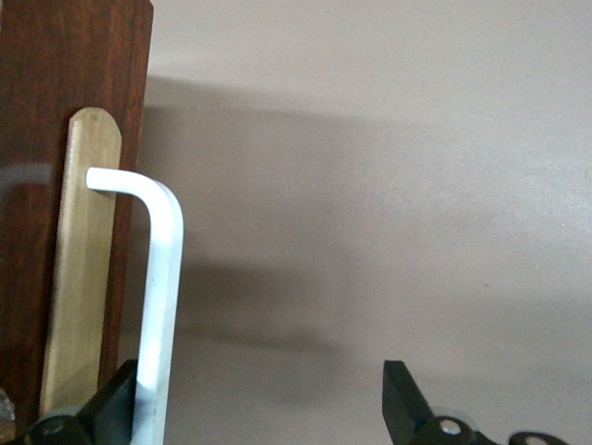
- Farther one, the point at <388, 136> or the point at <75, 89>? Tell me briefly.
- Probably the point at <388, 136>.
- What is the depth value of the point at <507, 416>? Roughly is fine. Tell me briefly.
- The point at <507, 416> sits about 25 centimetres away.
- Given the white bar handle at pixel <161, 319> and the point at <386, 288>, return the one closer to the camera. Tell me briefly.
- That's the white bar handle at pixel <161, 319>.
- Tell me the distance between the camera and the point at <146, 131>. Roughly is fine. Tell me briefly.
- Maybe 29 centimetres.
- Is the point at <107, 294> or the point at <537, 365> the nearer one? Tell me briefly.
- The nearer one is the point at <107, 294>.
